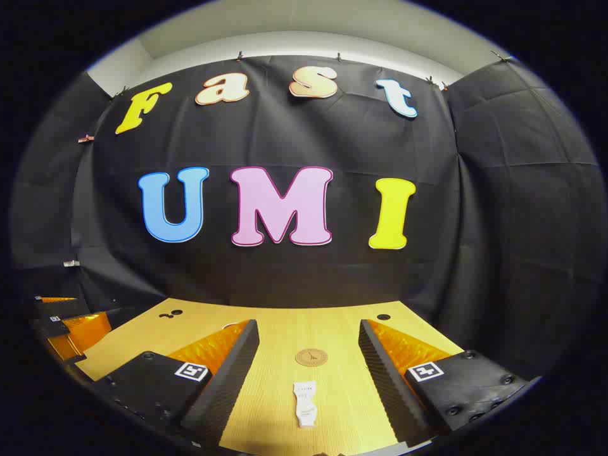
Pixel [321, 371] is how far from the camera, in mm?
Roughly 389 mm.
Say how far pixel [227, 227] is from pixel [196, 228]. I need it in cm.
~12.6 cm
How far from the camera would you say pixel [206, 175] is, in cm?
Roughly 66.4 cm.
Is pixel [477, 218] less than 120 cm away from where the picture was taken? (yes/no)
Yes
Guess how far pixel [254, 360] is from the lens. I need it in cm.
Roughly 43.5 cm from the viewpoint.
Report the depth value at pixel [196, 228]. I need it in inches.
Roughly 27.3 in from the viewpoint.
